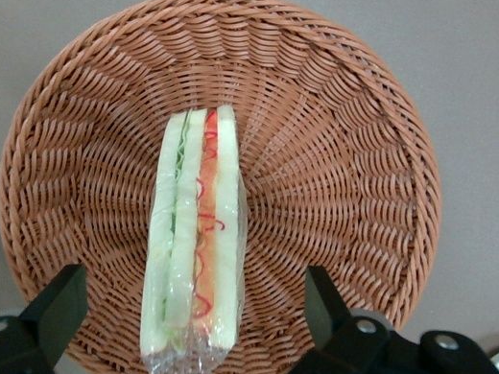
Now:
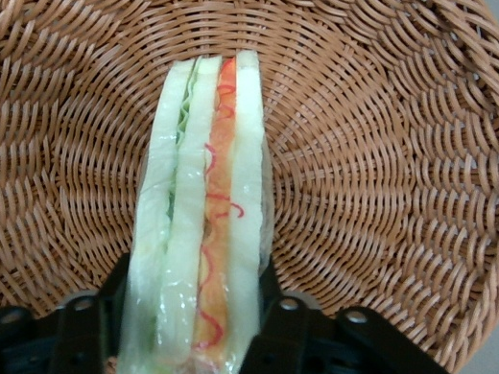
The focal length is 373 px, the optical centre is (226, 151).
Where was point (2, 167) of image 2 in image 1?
[42, 199]
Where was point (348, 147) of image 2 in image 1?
[306, 171]
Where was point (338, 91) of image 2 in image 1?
[296, 129]
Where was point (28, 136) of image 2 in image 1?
[60, 174]
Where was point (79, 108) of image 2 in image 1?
[98, 150]
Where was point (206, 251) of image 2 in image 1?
[199, 254]
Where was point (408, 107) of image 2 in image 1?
[350, 138]
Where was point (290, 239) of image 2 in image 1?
[267, 243]
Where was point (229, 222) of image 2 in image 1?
[215, 234]
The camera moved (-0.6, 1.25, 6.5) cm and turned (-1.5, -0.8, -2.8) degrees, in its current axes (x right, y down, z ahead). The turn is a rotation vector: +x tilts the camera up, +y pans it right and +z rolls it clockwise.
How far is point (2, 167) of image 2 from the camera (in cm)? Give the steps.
Match in image 1: (42, 199)
Lens distortion: small
With the camera's turn undone = (42, 199) rotated by (1.5, 0.8, 2.8) degrees = (47, 180)
Parallax in x = 47 − 2 = 45 px
Pixels from centre = 47 − 226 = -179 px
Depth = (focal length × move right − pixels from centre × move ahead) / parallax = (373 × (-0.6) − (-179) × 6.5) / 45 = (-223.8 − (-1163.5)) / 45 = 939.7 / 45 = 20.9 cm
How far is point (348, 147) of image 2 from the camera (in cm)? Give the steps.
Match in image 1: (306, 171)
Lens distortion: small
With the camera's turn undone = (306, 171) rotated by (1.5, 0.8, 2.8) degrees = (311, 165)
Parallax in x = 311 − 348 = -37 px
Pixels from centre = 311 − 226 = 85 px
Depth = (focal length × move right − pixels from centre × move ahead) / parallax = (373 × (-0.6) − 85 × 6.5) / (-37) = (-223.8 − 552.5) / (-37) = -776.3 / (-37) = 21.0 cm
